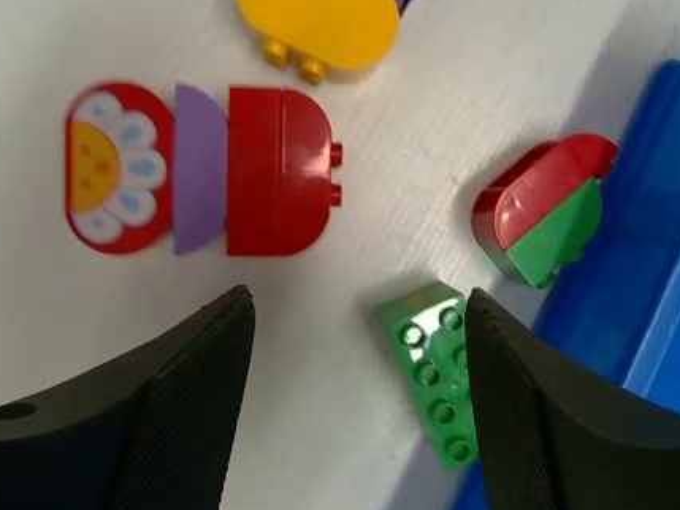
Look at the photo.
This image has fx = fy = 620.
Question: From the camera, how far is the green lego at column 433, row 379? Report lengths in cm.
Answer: Approximately 23.6cm

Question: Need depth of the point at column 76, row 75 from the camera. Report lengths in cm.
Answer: Approximately 25.7cm

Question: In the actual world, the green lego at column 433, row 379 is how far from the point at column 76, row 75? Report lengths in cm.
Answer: Approximately 18.8cm

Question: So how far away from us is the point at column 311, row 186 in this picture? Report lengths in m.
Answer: Approximately 0.235m

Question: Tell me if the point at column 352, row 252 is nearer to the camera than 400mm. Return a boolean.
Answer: True

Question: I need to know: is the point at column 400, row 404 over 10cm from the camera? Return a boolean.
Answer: True

